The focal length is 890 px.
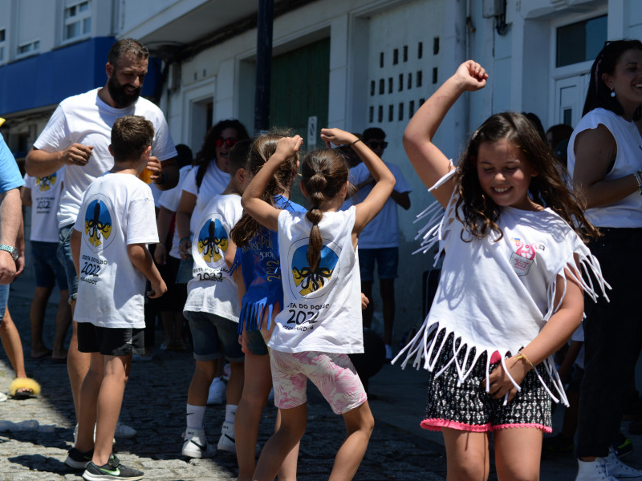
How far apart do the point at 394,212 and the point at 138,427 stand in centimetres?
403

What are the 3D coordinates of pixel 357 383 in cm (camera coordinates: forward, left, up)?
(352, -14, -56)

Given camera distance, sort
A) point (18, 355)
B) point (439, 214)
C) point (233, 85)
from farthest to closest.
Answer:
point (233, 85), point (18, 355), point (439, 214)

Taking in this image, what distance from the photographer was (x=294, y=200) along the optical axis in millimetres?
4452

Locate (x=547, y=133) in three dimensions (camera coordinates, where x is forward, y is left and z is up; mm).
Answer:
(6857, -1735, 820)

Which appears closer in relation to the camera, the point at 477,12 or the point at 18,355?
the point at 18,355

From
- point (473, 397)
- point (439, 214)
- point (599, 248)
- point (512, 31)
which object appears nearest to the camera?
point (473, 397)

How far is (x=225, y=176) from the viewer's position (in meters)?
5.65

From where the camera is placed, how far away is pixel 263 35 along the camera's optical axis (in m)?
6.91

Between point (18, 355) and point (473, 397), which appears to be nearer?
point (473, 397)

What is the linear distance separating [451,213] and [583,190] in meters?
1.17

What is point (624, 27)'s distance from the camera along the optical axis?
662 centimetres

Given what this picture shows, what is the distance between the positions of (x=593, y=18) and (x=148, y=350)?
15.7ft

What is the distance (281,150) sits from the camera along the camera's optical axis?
357cm

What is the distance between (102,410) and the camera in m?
4.08

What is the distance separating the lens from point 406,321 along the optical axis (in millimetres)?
9603

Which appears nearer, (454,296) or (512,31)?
(454,296)

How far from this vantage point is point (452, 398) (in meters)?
2.78

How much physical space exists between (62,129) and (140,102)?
0.47 m

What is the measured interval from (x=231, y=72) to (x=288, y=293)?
10.6 meters

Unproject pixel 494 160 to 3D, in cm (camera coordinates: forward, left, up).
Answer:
(280, -54, 25)

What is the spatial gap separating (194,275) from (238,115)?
893 centimetres

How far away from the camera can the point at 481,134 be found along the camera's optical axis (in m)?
2.86
